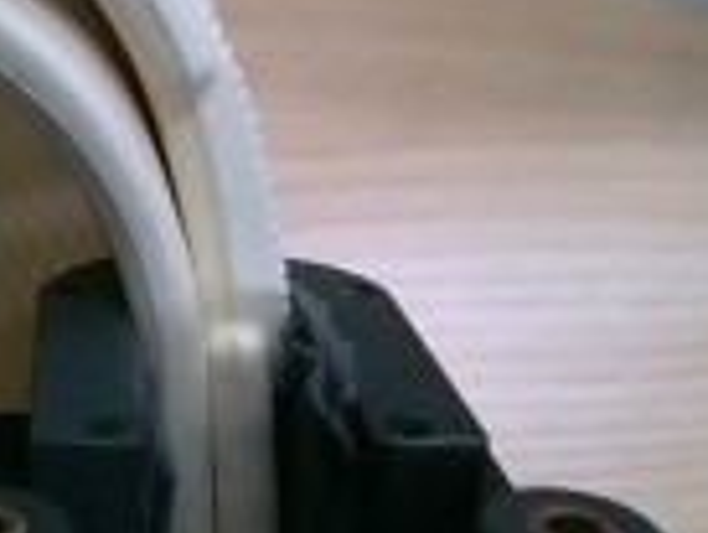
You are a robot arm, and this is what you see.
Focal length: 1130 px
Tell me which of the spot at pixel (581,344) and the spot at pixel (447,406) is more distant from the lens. spot at pixel (581,344)
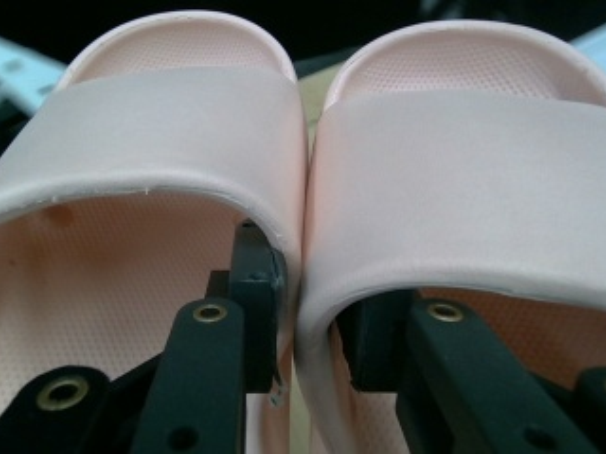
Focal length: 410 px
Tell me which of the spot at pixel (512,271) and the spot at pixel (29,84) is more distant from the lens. spot at pixel (29,84)
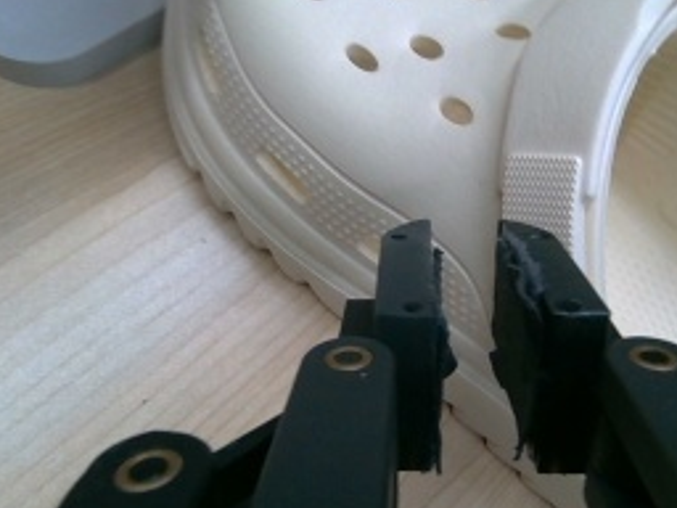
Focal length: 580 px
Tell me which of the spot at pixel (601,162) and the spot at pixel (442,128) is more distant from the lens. spot at pixel (442,128)
